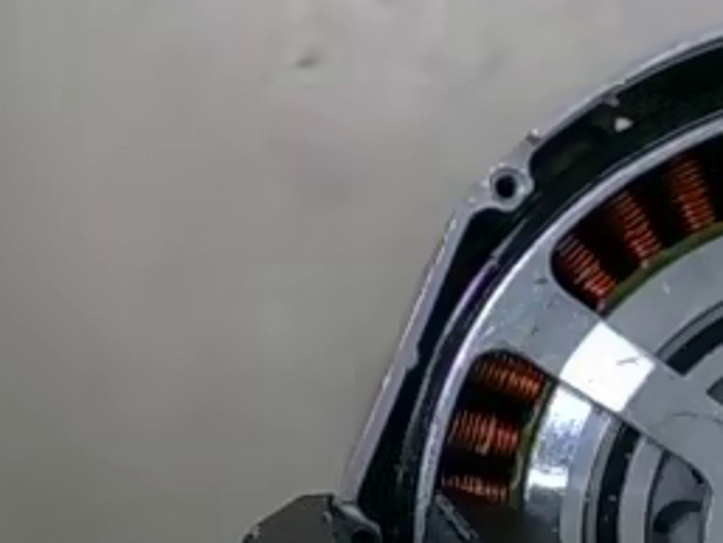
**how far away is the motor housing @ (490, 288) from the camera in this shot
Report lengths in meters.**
0.100 m

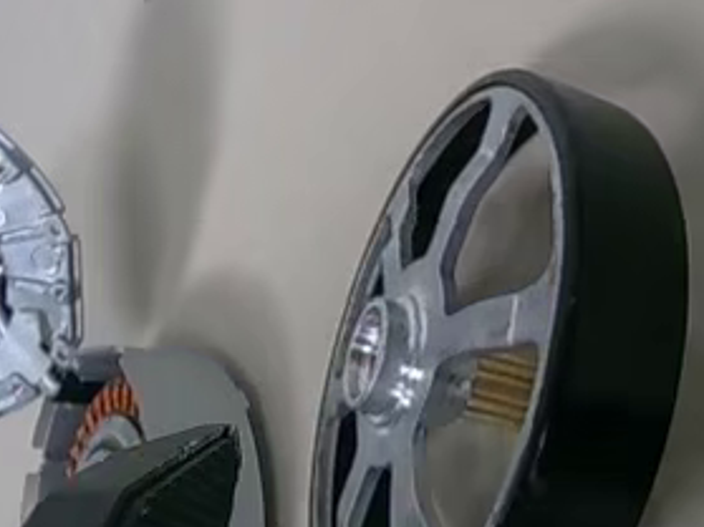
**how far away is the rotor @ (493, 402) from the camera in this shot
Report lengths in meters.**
0.119 m

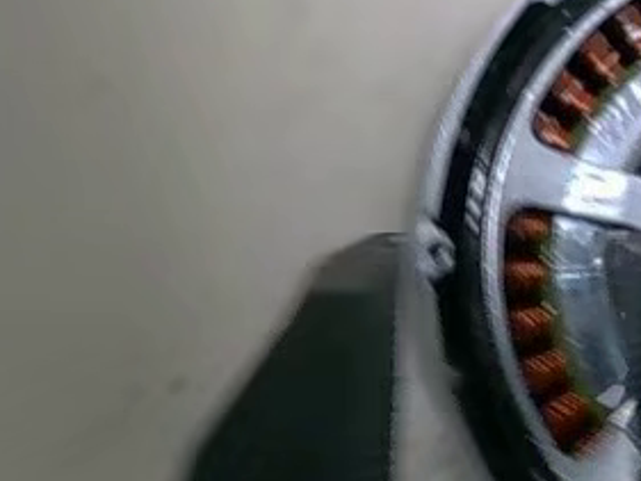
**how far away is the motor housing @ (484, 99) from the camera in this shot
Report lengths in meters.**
0.110 m

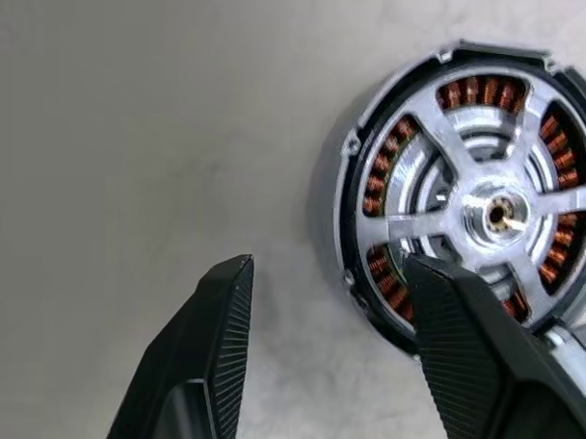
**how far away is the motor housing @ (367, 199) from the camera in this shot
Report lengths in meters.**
0.115 m

